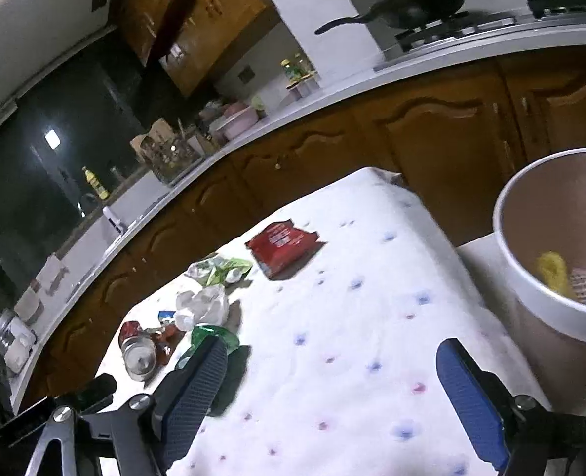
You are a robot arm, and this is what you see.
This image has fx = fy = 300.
### Find the distance between the spot at (251, 98) and the camera. [mm]
1941 mm

### Find the distance between the spot at (584, 293) and the camera. [mm]
228 mm

### Find the distance between the spot at (124, 142) and the camera. [mm]
1827 mm

### Find the distance between the spot at (246, 414) and the camera. [mm]
229 mm

### Find the distance between the spot at (420, 419) and the camera. [mm]
146 mm

### Find the distance between the spot at (113, 290) and the camera. [mm]
1288 mm

